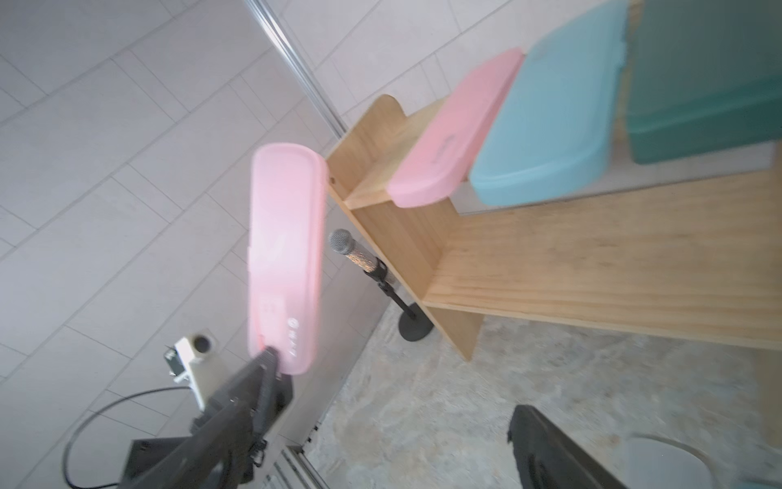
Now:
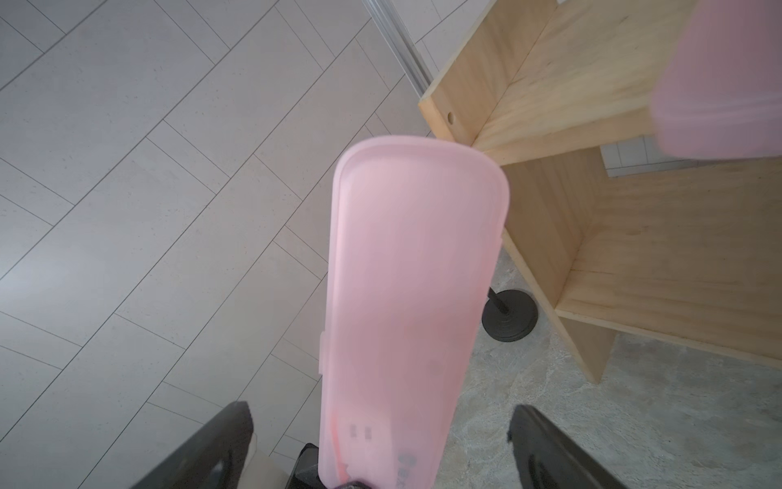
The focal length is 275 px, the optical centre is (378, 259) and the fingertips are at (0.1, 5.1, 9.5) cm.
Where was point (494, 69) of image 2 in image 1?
[361, 153]
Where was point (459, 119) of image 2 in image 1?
[339, 181]
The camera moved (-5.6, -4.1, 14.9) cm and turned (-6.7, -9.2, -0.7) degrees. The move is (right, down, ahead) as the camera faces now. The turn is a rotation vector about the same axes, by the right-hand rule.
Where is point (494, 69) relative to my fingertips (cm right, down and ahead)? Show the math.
Match in image 1: (361, 153)
Lens distortion: small
With the camera's turn undone = (361, 153) rotated by (6.7, 9.2, 0.7) degrees = (407, 114)
Parallax in x = 407 - 494 = -87 px
Pixels from centre = 407 - 378 = 29 px
Depth = (focal length * move right - pixels from centre * move ahead) / parallax = (275 * (-5.6) - 29 * 14.9) / (-87) = (-1540 - 432.1) / (-87) = -1972.1 / (-87) = 22.7 cm
Right of the camera: about 9.5 cm
Down from the camera: about -14.7 cm
Offset = (right, down, depth) - fingertips = (9.5, -14.7, 22.7) - (0.1, 5.1, 9.5) = (9.4, -19.8, 13.2) cm
Between the fingers? no
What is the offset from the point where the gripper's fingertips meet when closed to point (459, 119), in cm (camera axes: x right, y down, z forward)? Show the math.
Match in image 1: (339, 181)
Lens distortion: small
With the camera's turn undone = (339, 181) rotated by (6.7, 9.2, 0.7) degrees = (384, 146)
Parallax in x = 384 - 459 = -75 px
Pixels from centre = 384 - 378 = 6 px
Depth = (focal length * move right - pixels from centre * move ahead) / parallax = (275 * (-5.6) - 6 * 14.9) / (-75) = (-1540 - 89.4) / (-75) = -1629.4 / (-75) = 21.7 cm
Right of the camera: about 6.4 cm
Down from the camera: about -10.3 cm
Offset = (right, down, depth) - fingertips = (6.4, -10.3, 21.7) - (0.1, 5.1, 9.5) = (6.3, -15.4, 12.2) cm
Between the fingers? no
